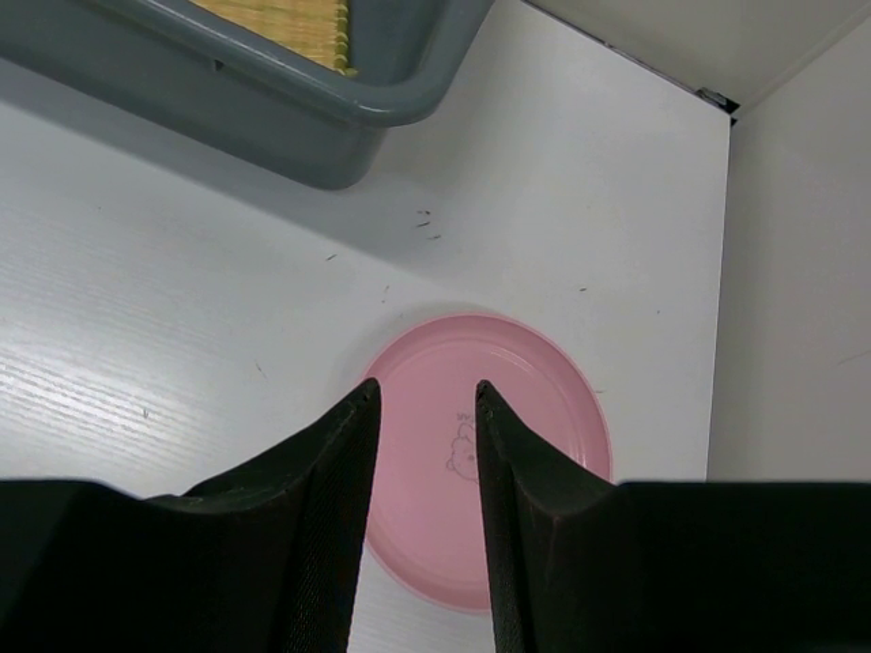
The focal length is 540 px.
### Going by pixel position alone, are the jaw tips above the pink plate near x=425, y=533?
Yes.

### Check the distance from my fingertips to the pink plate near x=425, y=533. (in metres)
0.239 m.

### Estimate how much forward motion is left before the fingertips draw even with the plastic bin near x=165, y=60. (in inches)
8.7 in.

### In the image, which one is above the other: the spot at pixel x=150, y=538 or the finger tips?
The finger tips.

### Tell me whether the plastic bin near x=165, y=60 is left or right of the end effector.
Left.

